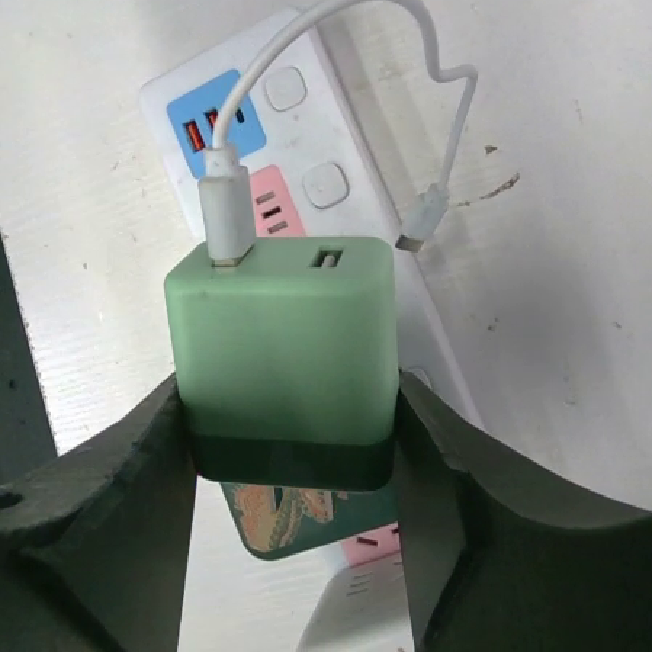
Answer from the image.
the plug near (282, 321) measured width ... 4.1 cm
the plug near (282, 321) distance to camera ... 11.0 cm
